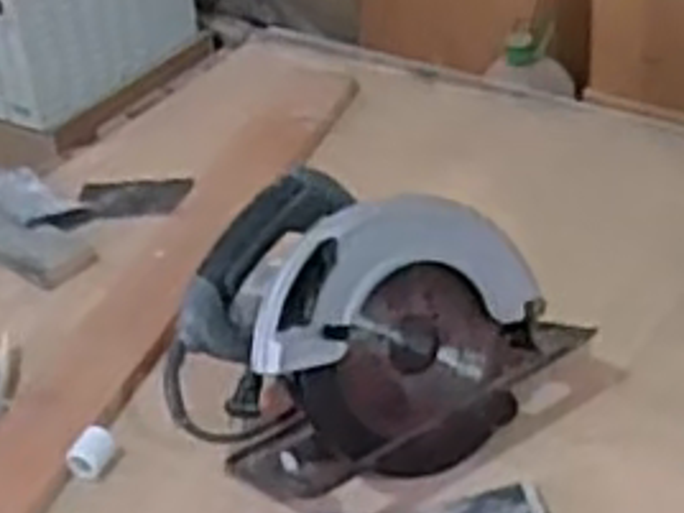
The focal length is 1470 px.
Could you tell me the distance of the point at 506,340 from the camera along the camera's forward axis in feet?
3.635

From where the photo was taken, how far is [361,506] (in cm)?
107.7

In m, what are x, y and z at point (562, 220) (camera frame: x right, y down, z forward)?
(0.205, -0.033, 1.353)

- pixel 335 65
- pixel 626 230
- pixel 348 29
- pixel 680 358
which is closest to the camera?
pixel 680 358

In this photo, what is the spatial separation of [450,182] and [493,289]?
1.120 feet

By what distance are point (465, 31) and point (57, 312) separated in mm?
1235

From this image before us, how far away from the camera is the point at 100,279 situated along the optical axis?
1.312 m

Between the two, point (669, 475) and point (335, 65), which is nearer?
point (669, 475)

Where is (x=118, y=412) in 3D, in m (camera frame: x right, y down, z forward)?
(-0.178, 0.125, 1.186)

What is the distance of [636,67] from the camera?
2.164m

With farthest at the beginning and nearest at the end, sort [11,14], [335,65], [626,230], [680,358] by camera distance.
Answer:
[11,14], [335,65], [626,230], [680,358]

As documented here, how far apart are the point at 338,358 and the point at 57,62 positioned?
162.6cm

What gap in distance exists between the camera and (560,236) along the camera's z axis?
1.333 m

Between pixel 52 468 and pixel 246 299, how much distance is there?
20.6 cm

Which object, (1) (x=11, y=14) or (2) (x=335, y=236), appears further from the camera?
(1) (x=11, y=14)

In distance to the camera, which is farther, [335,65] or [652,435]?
[335,65]

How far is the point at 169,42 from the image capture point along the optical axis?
2721mm

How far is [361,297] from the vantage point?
1034 mm

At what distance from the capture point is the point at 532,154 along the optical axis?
145.3 cm

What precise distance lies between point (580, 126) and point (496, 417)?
490 millimetres

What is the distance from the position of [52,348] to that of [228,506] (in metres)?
0.241

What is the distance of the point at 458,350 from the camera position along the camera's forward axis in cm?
109.2

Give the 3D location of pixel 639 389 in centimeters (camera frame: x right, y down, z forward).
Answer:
(23.3, 10.4, 114.3)
